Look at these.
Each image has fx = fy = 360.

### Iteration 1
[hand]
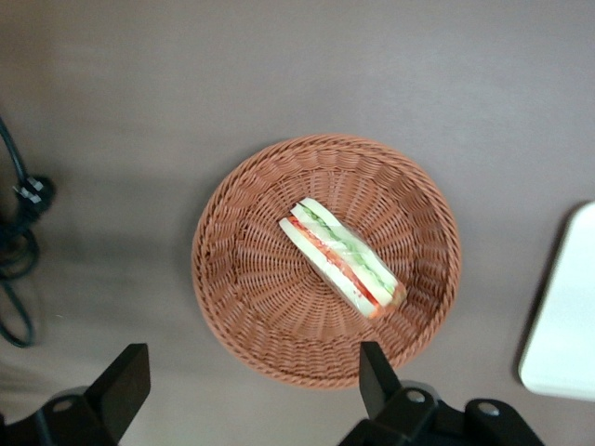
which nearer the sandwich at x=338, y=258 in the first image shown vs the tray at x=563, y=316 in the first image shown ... The sandwich.

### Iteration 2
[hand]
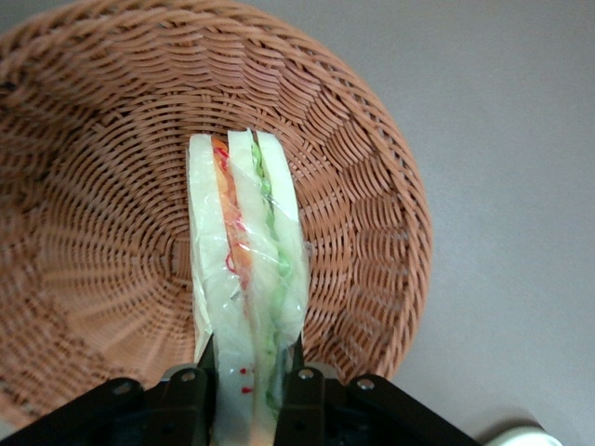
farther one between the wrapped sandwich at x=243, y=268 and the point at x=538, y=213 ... The point at x=538, y=213.
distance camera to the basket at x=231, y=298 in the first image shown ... 0.43 meters.
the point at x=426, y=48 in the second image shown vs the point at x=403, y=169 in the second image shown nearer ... The point at x=403, y=169 in the second image shown.
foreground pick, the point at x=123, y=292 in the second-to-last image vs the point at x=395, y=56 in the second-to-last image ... The point at x=395, y=56 in the second-to-last image.
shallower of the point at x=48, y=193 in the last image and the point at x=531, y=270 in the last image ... The point at x=48, y=193 in the last image.
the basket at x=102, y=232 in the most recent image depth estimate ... 0.24 meters.
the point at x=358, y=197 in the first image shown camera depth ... 0.41 meters.
